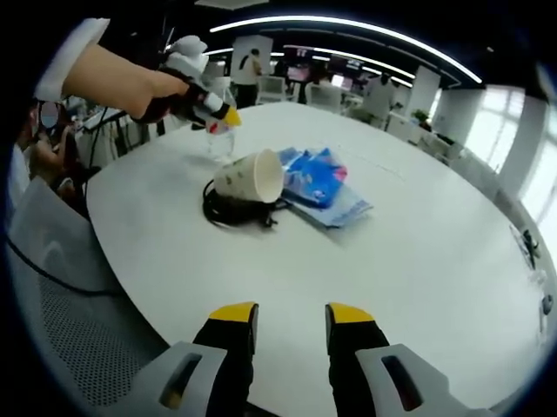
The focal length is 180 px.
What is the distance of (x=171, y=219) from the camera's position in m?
0.233

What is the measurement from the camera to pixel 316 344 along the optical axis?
0.148m

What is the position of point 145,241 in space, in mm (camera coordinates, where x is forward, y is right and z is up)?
(198, -196, -33)

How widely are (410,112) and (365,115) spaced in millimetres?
3328

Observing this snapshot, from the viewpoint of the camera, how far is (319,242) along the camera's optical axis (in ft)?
0.796

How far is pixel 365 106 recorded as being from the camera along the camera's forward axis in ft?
7.202

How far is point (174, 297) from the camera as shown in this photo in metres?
0.158

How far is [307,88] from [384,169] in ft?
7.371

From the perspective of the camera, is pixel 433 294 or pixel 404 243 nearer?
pixel 433 294

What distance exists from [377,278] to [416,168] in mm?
547

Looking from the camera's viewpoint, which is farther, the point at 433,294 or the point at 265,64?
the point at 265,64

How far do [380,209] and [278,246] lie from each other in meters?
0.214

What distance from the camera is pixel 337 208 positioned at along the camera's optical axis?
276mm

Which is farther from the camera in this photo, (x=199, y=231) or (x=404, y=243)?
(x=404, y=243)

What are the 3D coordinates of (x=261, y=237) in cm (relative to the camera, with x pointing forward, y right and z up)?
(23.6, -3.4, -2.6)

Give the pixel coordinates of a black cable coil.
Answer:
[227, 213]

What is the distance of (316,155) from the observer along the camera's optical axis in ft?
1.114

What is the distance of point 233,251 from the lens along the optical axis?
21.5 cm
